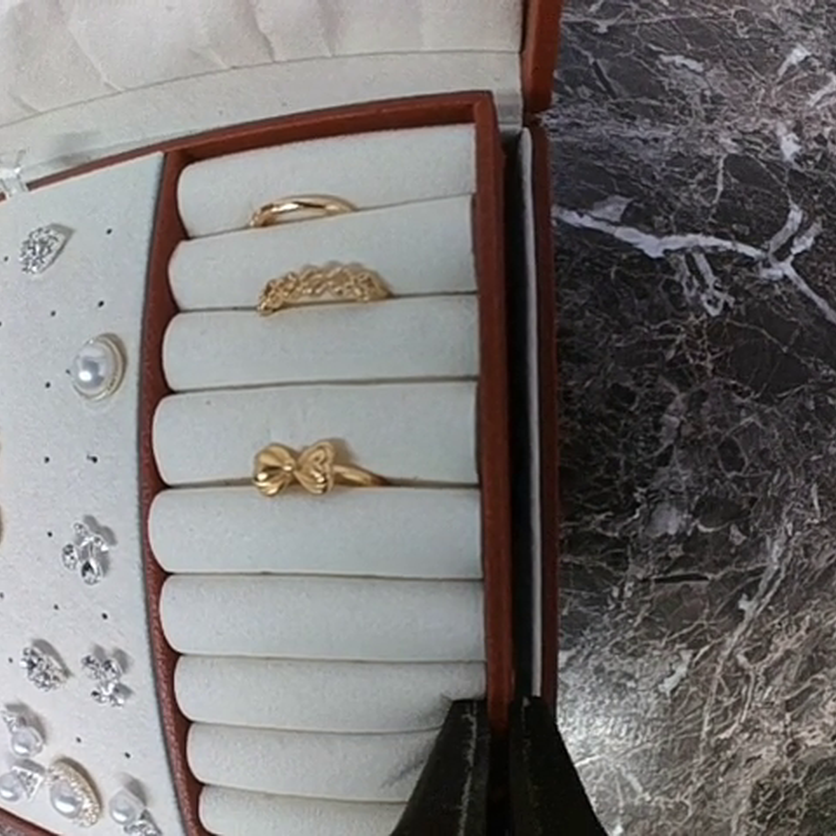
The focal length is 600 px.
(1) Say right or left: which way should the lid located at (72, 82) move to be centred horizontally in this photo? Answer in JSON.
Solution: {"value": "right"}
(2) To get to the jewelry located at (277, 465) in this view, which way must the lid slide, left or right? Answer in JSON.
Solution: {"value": "right"}
